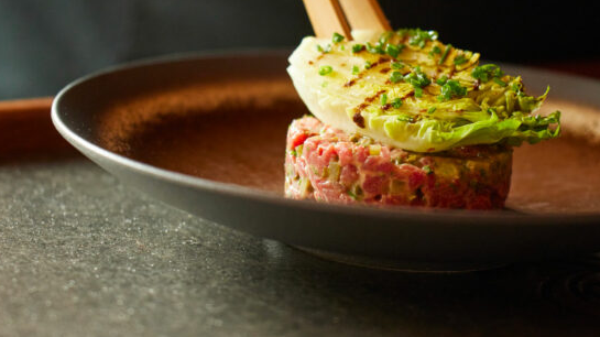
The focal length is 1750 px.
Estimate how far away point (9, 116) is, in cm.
74.3
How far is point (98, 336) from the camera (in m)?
0.563
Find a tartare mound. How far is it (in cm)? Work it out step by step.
Location: (390, 172)
Opposite edges: (286, 161), (508, 183)
Size in the image = √((508 − 286)² + (183 − 161)²) = 223 px
True size ≈ 8.1 cm
Distance = focal length × true size ÷ size in the image = 1750 × 8.1 ÷ 223 = 63.6 cm
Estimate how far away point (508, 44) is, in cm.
94.5
